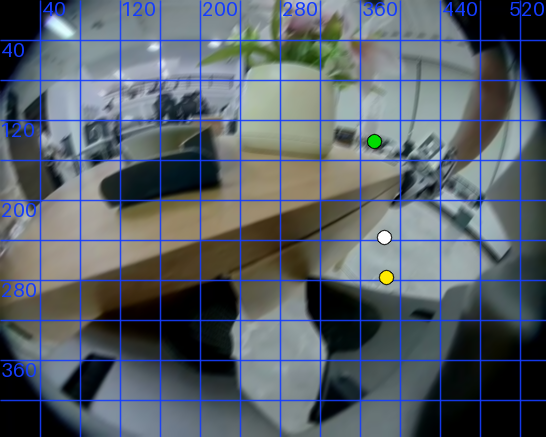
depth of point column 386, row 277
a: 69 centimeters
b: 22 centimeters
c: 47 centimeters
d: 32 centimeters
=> c
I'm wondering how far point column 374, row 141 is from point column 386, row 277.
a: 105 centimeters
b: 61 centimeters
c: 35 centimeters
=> b
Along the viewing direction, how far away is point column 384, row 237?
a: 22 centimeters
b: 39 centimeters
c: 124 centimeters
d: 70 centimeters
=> d
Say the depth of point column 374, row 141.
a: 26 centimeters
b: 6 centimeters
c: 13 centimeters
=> a
